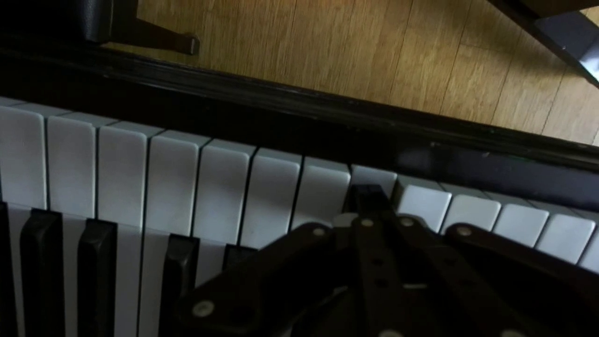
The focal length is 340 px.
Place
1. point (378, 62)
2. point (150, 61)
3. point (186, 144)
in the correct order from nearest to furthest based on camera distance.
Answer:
point (186, 144) → point (150, 61) → point (378, 62)

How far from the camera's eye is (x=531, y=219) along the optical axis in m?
0.160

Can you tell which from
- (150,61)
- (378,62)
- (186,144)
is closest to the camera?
(186,144)

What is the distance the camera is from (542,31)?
70.9 cm

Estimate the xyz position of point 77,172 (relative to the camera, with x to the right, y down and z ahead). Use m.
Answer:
(-0.105, 0.001, 0.161)

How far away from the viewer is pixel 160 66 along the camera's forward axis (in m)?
0.184

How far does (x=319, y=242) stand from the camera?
0.377ft

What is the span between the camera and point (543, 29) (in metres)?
0.708

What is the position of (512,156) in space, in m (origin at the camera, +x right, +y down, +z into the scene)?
(0.105, -0.007, 0.171)

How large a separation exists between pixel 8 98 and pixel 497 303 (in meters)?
0.214

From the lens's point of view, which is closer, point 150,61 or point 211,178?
point 211,178

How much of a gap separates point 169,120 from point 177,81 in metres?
0.021

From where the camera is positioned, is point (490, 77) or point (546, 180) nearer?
point (546, 180)

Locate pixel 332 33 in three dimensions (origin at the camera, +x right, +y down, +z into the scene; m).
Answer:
(0.073, -0.333, 0.841)

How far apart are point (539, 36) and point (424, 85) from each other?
9.80 inches

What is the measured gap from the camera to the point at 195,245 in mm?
168

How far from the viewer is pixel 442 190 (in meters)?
0.160

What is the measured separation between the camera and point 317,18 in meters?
0.833

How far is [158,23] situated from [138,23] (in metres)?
0.341

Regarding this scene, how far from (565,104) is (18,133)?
108.1cm

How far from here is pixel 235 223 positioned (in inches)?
6.55

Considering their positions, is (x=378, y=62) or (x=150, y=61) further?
(x=378, y=62)

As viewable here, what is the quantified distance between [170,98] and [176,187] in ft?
0.142
